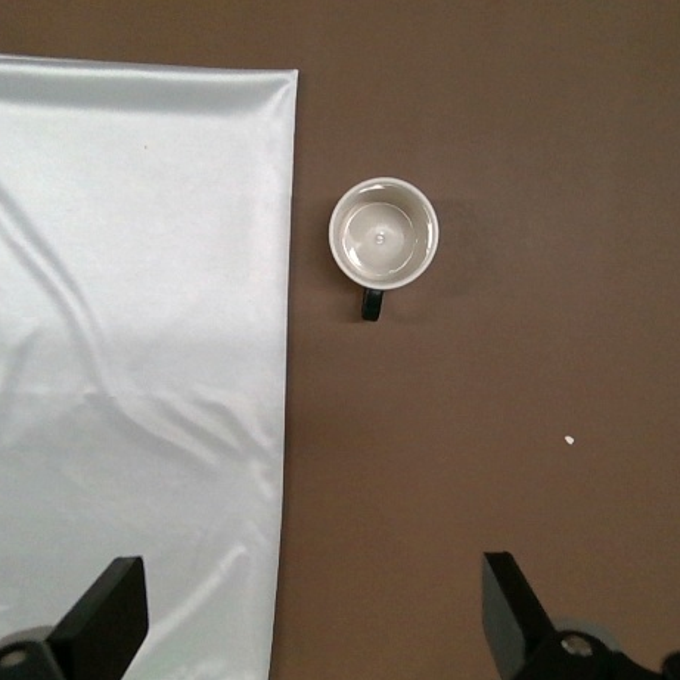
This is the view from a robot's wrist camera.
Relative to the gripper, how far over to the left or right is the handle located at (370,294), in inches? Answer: 1.3 in to the right, approximately.
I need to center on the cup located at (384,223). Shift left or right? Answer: For the cup located at (384,223), it's right.
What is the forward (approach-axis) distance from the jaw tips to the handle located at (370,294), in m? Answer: 0.410 m from the fingertips.
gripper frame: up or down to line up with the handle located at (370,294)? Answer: Move up.
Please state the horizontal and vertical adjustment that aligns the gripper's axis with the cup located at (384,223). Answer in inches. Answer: Move the gripper 1.8 in to the right and 5.6 in up.
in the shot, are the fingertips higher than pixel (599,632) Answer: Yes.
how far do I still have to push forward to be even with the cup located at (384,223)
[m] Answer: Around 0.422 m forward.
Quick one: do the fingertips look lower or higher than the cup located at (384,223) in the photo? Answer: In the photo, the fingertips appear lower than the cup located at (384,223).
